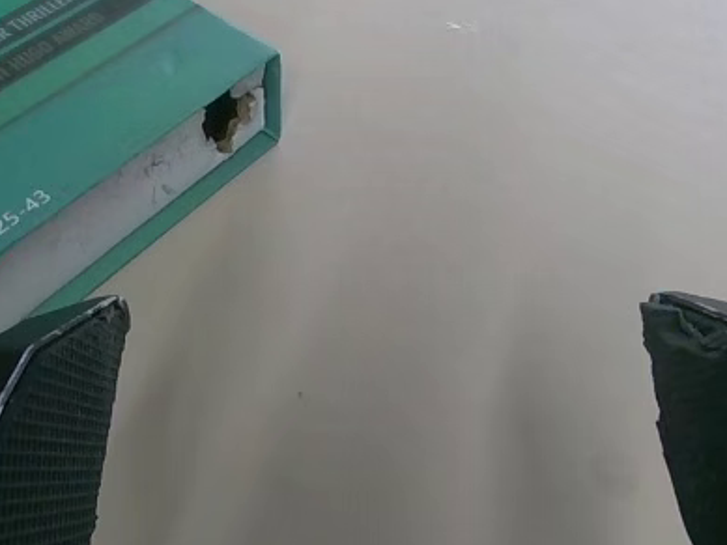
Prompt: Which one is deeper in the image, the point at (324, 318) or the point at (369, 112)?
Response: the point at (369, 112)

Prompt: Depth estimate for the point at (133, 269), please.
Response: around 161mm

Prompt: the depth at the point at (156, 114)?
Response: around 161mm

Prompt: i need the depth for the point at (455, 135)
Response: around 189mm

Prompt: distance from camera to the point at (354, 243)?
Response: around 169mm

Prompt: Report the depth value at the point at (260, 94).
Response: around 175mm

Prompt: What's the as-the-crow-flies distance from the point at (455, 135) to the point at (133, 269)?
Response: around 86mm

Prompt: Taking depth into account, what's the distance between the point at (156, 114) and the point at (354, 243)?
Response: around 53mm

